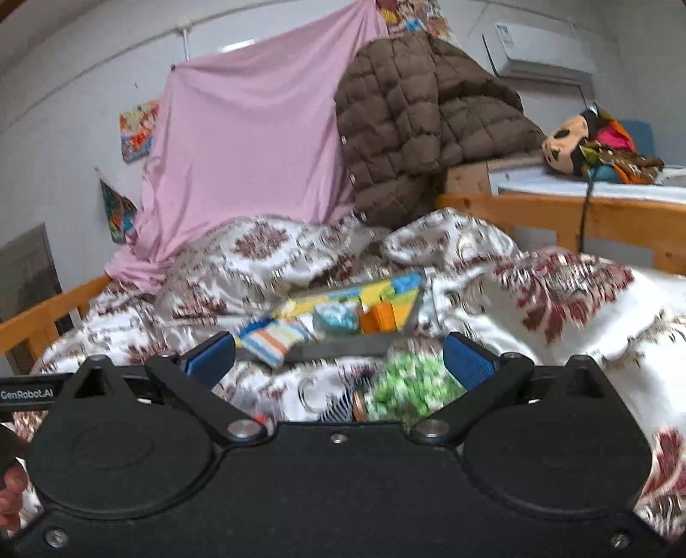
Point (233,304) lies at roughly 29.0 in from the camera.
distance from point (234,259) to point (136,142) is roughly 43.0 in
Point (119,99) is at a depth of 48.2 in.
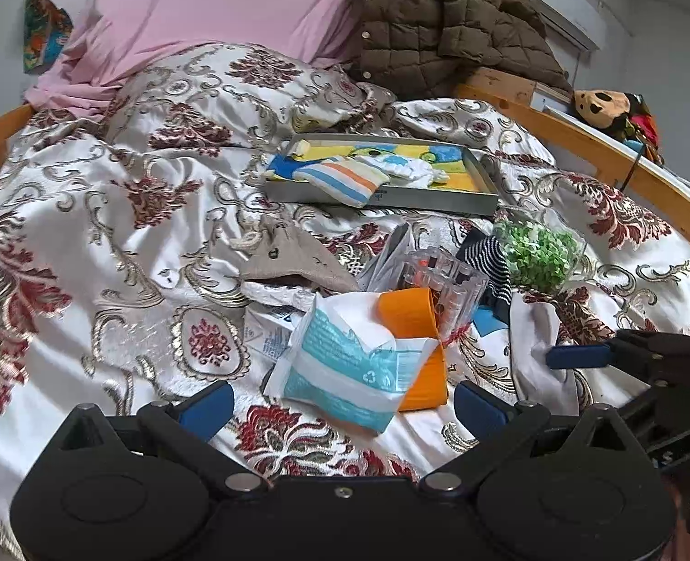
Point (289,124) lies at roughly 24.9 in from the camera.
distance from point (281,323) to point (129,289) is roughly 5.9 in
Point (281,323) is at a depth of 10.1 in.
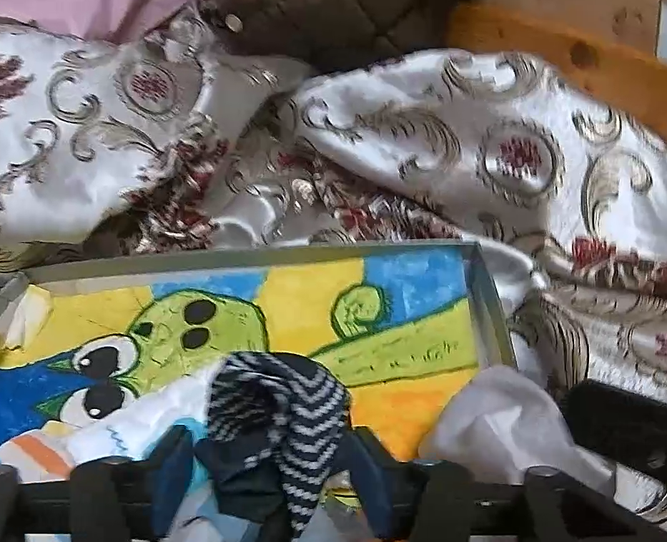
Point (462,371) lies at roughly 11.9 in from the camera.
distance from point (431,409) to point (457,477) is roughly 7.8 in
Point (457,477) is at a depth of 3.6 in.
